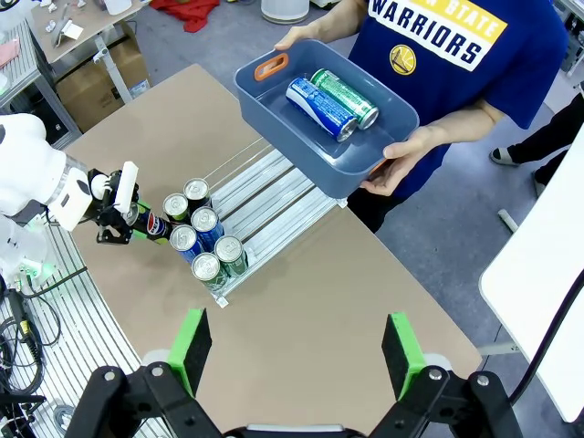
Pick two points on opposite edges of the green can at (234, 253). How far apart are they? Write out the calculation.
Actual span ≈ 4.6 cm
Endpoints: (222, 262), (243, 248)
Apparent span = √((243 − 222)² + (262 − 248)²) = 25 px
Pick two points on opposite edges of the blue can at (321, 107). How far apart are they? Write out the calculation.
Actual span ≈ 5.2 cm
Endpoints: (312, 119), (331, 96)
Apparent span = √((331 − 312)² + (119 − 96)²) = 30 px
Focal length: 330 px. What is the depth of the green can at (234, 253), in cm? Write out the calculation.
Distance = focal length × actual span / apparent span = 330 × 4.6 / 25 = 60.7 cm
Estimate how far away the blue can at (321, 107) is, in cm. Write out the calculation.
Distance = focal length × actual span / apparent span = 330 × 5.2 / 30 = 57.2 cm
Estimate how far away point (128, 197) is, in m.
0.446
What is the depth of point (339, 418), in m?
0.611
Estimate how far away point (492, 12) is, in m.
0.383
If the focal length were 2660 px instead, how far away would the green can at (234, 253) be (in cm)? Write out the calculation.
Distance = focal length × actual span / apparent span = 2660 × 4.6 / 25 = 489.4 cm
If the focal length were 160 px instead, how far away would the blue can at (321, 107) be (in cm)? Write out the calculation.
Distance = focal length × actual span / apparent span = 160 × 5.2 / 30 = 27.7 cm
